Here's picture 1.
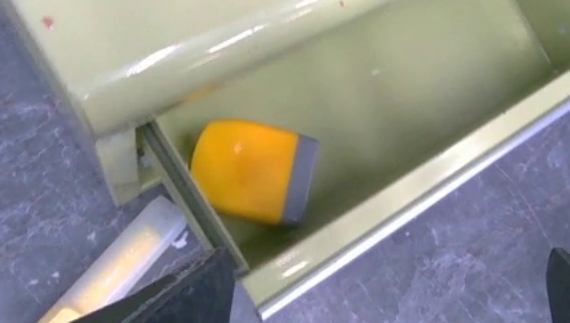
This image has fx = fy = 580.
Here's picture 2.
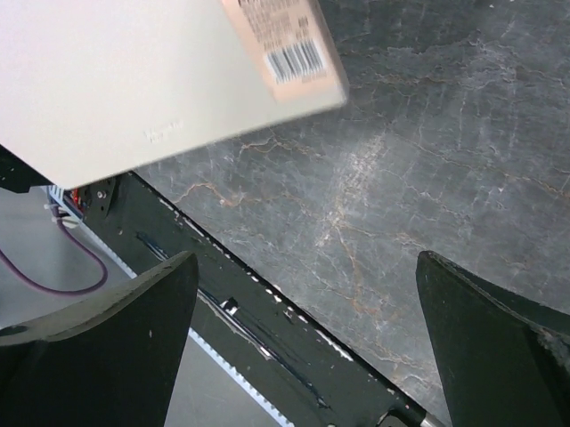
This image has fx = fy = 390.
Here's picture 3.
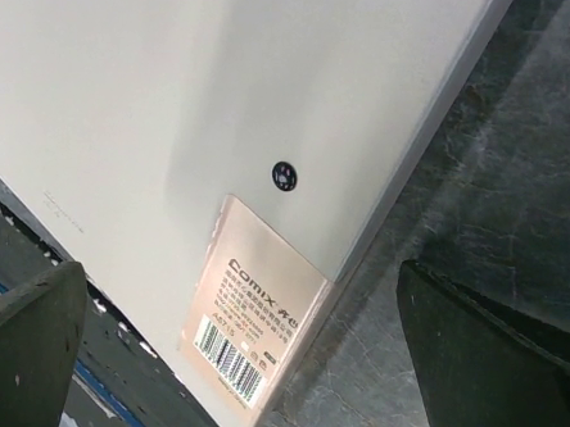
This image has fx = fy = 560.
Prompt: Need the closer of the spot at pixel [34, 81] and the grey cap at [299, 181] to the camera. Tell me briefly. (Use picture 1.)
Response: The grey cap at [299, 181] is closer.

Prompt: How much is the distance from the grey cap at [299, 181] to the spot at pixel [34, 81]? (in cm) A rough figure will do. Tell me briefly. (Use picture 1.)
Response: Around 18 cm.

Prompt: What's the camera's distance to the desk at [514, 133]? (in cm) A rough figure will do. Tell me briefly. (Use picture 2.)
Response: 26 cm from the camera.

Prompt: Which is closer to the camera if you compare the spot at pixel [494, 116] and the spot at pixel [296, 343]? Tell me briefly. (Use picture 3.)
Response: Going with the spot at pixel [494, 116].

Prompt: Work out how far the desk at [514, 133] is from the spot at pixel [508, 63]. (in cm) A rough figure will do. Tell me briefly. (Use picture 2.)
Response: I get 5 cm.

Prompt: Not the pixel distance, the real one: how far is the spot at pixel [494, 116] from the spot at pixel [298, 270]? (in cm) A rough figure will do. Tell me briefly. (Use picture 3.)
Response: They're about 6 cm apart.

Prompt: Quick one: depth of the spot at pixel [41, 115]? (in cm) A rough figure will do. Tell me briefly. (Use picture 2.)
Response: Roughly 25 cm.

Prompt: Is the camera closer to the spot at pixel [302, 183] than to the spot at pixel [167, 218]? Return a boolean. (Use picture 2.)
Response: True

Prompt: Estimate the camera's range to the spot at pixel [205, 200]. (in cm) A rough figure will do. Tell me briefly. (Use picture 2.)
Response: 43 cm or so.

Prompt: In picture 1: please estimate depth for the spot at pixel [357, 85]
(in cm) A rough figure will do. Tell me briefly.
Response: It's roughly 31 cm from the lens.

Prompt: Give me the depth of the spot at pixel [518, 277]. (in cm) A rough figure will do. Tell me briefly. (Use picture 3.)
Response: Roughly 14 cm.

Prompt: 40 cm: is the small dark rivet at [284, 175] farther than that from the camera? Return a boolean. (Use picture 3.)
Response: False

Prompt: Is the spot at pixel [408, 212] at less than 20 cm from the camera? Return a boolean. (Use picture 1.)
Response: False

